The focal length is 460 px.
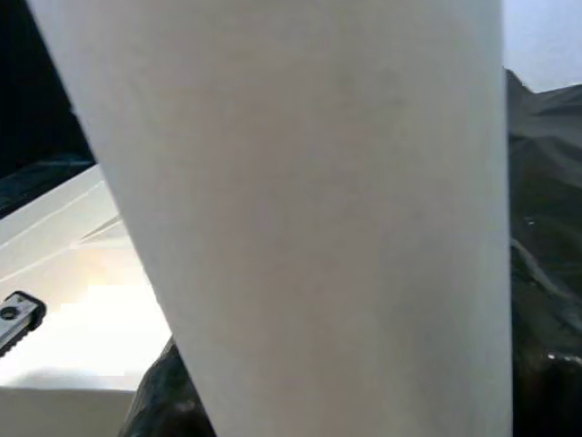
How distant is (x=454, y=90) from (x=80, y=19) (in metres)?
0.044

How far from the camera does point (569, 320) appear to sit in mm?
60

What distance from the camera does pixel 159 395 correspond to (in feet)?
0.202

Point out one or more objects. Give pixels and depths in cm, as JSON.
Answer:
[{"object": "matte leg", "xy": [316, 214], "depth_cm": 5.7}]

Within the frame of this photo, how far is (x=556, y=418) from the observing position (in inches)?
2.19

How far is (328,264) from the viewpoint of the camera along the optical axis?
0.194 feet

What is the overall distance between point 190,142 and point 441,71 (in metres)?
0.031

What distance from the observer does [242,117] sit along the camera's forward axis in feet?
0.175

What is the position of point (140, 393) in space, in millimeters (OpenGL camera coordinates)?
(-21, -24, -64)

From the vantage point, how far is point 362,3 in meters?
0.048

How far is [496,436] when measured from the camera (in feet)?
0.194

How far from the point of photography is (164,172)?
56 mm

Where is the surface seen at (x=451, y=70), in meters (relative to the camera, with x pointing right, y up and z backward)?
(0.019, 0.018, -0.054)

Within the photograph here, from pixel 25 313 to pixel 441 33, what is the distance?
0.166 meters

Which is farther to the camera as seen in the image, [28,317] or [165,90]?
[28,317]

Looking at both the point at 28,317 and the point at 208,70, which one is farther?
the point at 28,317
